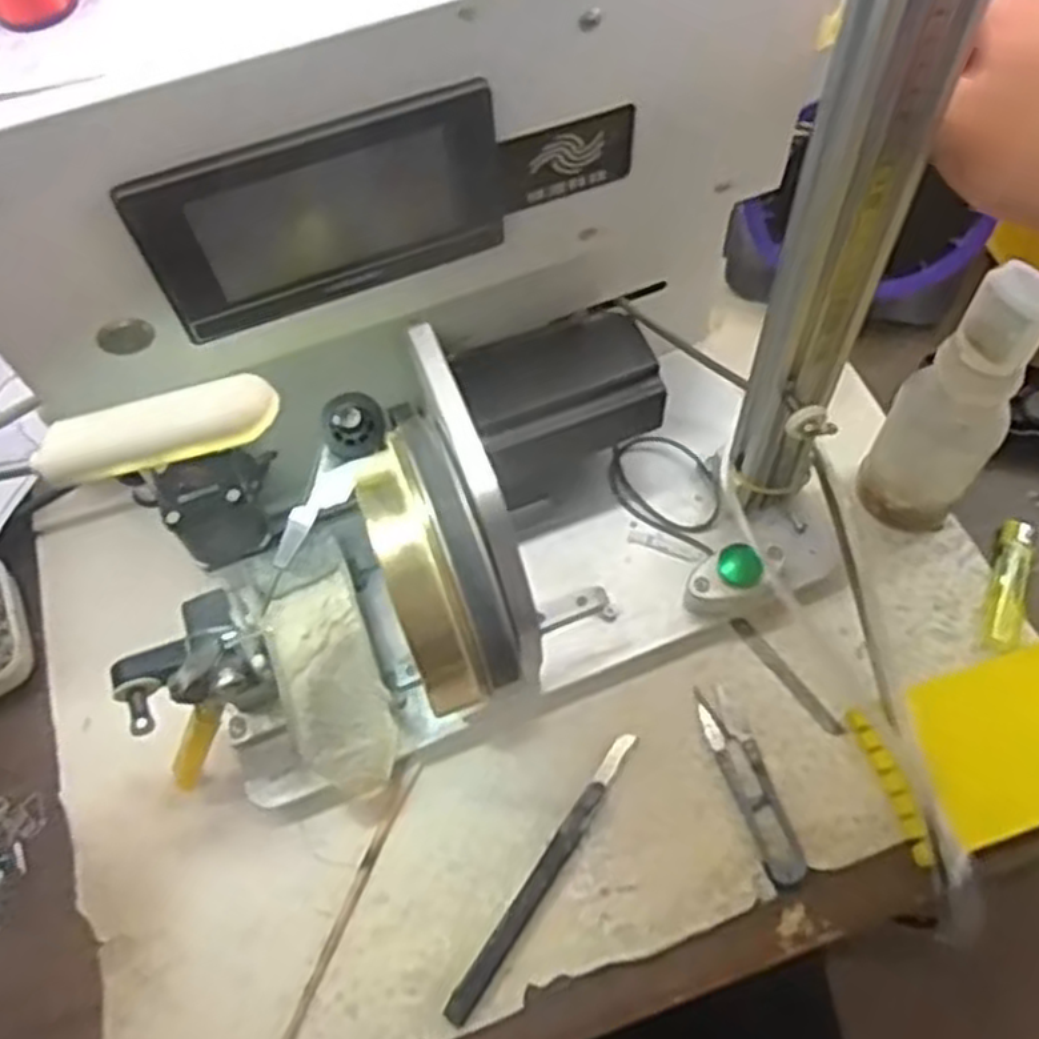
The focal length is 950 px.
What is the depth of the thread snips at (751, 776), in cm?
50.2
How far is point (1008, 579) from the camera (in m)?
0.548
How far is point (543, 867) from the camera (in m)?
0.478
